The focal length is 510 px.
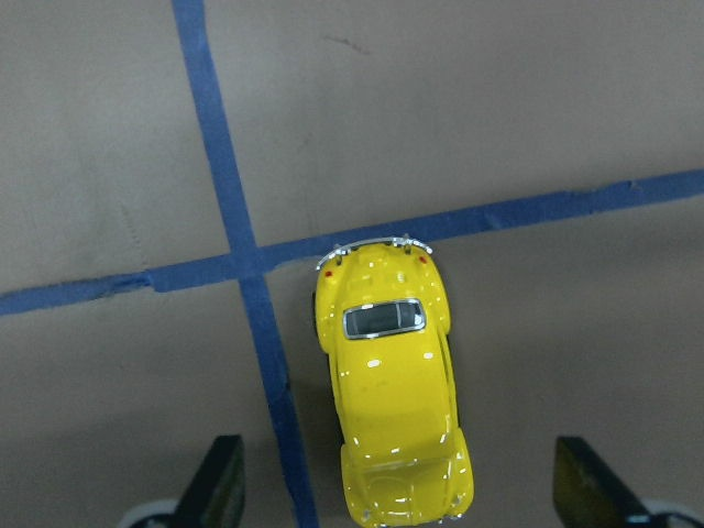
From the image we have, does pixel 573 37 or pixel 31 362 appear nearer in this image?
pixel 573 37

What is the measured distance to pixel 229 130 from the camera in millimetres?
187

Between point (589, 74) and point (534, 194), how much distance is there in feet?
0.151

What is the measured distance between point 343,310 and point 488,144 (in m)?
0.081

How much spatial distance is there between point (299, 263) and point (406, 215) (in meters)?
0.045

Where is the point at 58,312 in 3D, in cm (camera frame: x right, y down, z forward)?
(-11.5, 1.8, 19.9)

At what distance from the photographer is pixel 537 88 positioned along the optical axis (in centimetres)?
18.4

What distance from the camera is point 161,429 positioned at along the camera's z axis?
0.206 metres

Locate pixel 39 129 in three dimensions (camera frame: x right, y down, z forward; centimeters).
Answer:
(-11.6, -5.0, 18.7)

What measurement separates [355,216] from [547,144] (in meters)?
0.075

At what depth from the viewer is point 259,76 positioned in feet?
0.603

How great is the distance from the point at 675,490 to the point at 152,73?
0.862 ft

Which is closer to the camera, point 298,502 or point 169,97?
point 169,97

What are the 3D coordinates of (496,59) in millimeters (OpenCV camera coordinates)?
(51, -74, 182)

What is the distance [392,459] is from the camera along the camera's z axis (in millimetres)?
170

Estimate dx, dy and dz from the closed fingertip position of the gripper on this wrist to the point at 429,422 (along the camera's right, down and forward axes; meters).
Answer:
(0.012, -0.006, 0.007)

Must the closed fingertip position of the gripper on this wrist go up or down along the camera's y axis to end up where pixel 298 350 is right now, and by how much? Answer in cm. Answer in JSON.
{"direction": "up", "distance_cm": 2.4}

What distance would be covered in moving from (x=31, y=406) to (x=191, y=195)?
0.109 m

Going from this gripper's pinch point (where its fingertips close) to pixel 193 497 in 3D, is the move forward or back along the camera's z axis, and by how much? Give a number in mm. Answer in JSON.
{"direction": "back", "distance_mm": 47}

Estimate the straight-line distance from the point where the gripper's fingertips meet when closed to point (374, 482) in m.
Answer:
0.022

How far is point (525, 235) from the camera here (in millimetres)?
192

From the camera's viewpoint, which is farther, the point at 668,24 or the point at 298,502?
the point at 298,502

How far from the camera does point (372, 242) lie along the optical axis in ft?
0.629

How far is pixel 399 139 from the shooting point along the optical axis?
187 millimetres

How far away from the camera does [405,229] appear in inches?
7.59
